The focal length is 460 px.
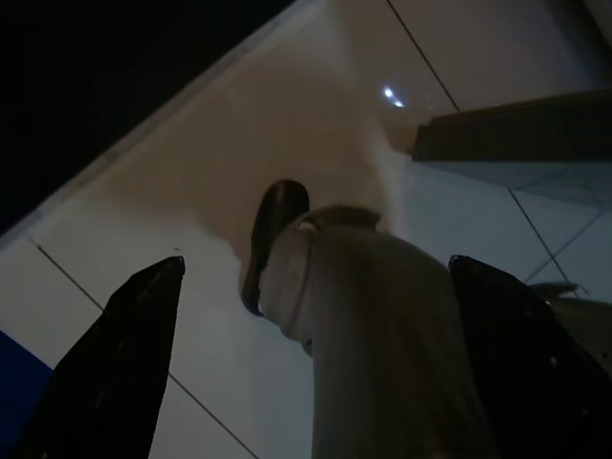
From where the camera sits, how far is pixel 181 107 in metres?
0.58

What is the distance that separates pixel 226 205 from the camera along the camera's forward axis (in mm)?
613

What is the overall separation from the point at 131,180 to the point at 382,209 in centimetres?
34.7

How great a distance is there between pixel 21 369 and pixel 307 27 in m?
0.58

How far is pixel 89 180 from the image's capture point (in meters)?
0.57

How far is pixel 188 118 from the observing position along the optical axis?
0.59 m

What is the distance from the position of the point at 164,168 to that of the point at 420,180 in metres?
0.36

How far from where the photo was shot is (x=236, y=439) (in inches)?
26.16

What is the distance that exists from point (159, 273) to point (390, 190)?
58.7 centimetres

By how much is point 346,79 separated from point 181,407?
51.5 cm

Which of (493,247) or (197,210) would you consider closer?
(197,210)

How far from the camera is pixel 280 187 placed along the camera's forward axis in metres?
0.61

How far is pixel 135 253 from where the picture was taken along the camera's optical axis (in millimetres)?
595

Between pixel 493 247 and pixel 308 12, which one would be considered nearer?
pixel 308 12

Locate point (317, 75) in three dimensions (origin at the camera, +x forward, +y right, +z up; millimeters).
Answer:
(614, 15, 209)

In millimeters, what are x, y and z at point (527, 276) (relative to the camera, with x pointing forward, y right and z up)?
(729, 352, -74)

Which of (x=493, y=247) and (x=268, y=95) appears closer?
(x=268, y=95)

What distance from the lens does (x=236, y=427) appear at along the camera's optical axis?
0.66 m

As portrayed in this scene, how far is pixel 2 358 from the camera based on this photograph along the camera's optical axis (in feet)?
1.85

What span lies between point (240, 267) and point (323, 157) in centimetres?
19.1

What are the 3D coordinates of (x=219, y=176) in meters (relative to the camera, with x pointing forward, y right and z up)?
(0.606, -0.116, 0.072)
